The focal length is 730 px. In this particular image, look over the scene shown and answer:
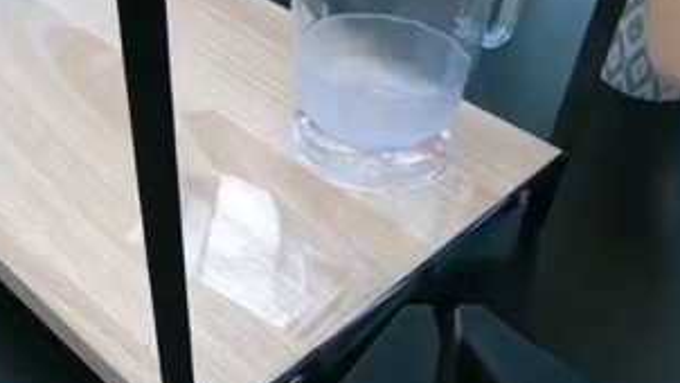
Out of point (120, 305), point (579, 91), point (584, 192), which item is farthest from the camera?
point (584, 192)

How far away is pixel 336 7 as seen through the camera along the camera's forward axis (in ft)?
0.815

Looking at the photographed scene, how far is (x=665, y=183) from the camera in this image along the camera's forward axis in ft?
1.240

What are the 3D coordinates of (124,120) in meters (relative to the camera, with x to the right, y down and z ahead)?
(-0.087, -0.029, 0.302)

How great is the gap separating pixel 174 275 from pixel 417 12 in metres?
0.127

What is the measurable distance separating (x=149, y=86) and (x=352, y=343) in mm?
147

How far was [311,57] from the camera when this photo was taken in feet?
0.881

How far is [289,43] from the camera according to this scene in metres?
0.362

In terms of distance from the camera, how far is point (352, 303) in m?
0.242

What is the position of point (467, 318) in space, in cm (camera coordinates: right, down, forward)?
(1.8, 1.7, 9.9)

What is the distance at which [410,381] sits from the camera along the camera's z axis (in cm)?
7.8

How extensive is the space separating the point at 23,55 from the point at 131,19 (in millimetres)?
242

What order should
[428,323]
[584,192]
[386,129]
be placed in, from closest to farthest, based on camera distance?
1. [428,323]
2. [386,129]
3. [584,192]

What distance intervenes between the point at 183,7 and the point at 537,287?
0.227m

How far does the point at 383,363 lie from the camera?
0.083m

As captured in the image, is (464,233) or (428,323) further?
(464,233)

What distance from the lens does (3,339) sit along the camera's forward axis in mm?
271

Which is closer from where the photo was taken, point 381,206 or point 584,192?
point 381,206

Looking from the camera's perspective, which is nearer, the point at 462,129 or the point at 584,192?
the point at 462,129

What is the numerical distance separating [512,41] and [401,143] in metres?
0.258

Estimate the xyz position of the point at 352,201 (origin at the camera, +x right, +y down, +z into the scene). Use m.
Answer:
(0.005, 0.004, 0.278)

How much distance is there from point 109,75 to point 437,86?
15.2 cm

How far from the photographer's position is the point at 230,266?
0.249 m
